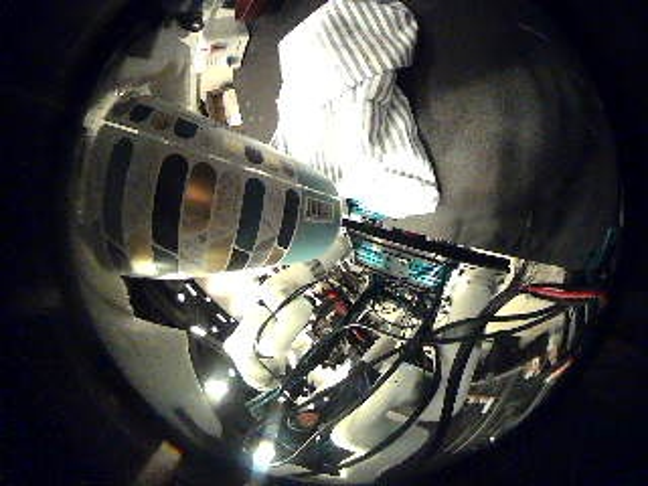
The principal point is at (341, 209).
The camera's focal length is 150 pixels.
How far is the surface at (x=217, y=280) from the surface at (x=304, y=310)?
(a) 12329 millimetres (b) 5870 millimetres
b
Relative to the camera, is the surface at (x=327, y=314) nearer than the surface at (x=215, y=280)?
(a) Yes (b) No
a
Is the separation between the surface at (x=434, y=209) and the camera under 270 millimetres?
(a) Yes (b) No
a
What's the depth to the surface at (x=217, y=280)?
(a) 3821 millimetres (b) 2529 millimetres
a
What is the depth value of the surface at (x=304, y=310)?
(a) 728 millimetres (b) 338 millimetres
b
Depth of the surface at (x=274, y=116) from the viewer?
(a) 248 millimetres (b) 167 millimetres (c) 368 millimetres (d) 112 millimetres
c
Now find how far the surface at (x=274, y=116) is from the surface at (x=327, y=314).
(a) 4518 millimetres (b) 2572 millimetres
b
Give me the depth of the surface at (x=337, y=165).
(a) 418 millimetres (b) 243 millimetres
b
